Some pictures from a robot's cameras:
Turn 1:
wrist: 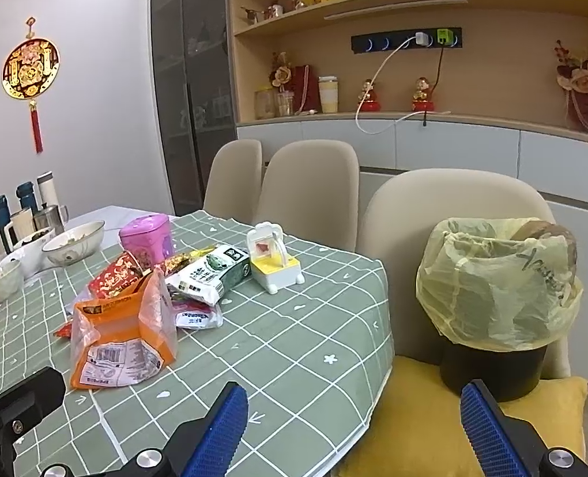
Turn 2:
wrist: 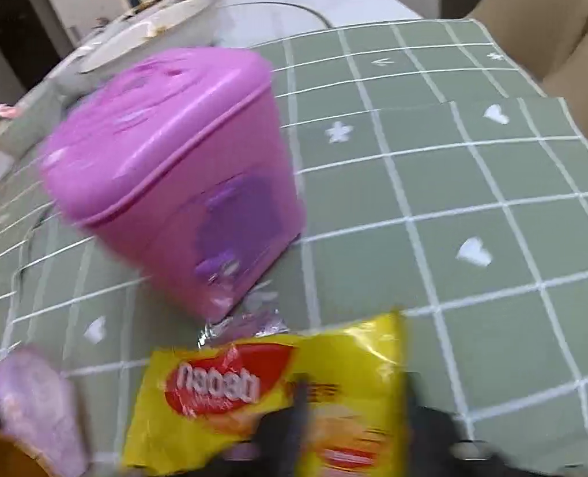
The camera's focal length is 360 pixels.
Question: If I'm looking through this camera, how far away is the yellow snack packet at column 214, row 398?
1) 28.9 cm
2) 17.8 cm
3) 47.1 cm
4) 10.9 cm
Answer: 4

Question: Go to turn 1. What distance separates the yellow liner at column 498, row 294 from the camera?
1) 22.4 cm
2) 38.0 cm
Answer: 2

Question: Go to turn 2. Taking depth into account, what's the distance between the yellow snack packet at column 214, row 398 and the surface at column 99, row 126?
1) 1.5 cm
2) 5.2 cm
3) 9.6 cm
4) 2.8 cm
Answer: 3

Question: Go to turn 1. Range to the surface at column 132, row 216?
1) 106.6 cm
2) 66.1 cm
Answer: 1

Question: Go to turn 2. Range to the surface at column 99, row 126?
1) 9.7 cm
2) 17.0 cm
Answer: 1

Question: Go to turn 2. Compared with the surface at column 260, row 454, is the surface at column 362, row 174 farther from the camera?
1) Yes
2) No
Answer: 1

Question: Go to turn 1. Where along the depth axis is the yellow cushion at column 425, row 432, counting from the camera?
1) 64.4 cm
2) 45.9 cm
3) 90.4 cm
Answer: 2

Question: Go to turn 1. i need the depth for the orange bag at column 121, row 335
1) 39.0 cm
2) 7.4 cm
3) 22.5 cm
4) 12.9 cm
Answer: 1

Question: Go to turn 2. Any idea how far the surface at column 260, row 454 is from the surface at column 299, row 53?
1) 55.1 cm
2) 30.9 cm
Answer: 2

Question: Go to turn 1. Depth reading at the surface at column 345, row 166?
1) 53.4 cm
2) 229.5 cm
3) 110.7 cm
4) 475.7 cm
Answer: 3

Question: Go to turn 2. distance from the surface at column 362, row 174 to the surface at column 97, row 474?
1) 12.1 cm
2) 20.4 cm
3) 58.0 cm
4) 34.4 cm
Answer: 2

